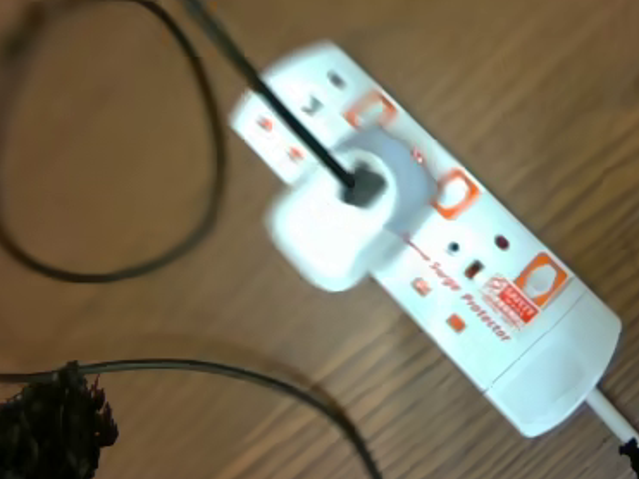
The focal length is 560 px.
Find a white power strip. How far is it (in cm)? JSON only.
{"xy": [495, 297], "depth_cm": 24.8}
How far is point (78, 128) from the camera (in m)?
0.33
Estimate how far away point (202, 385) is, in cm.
29.9
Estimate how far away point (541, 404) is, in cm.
24.1
